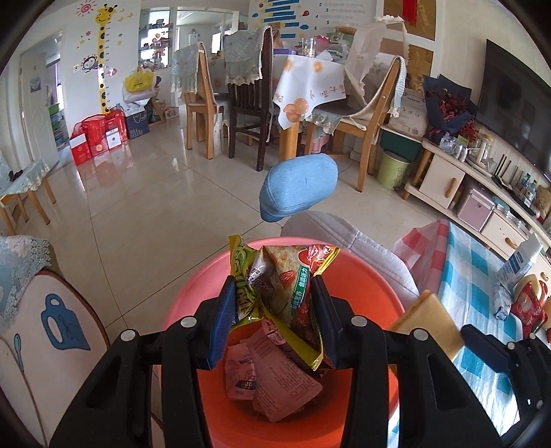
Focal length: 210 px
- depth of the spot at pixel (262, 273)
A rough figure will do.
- 108 millimeters
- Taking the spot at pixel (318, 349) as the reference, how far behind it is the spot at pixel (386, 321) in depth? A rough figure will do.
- 84 millimeters
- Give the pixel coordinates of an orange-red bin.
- (193, 293)
